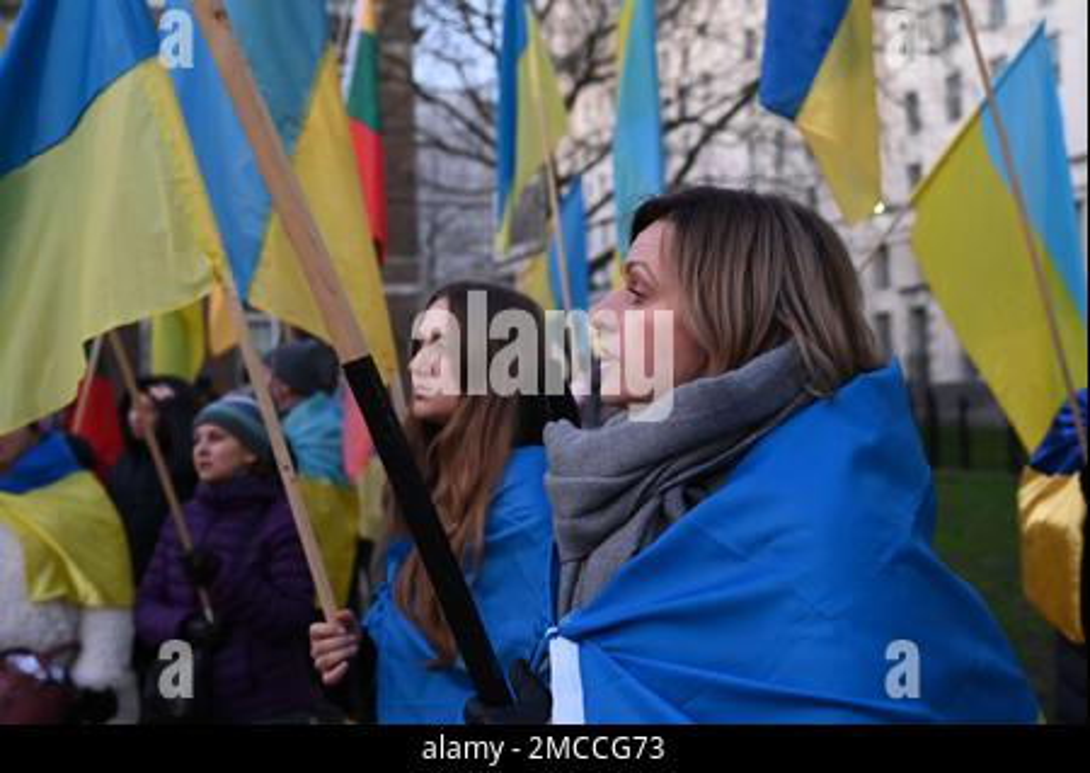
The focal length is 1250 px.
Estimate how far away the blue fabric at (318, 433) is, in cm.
537.1
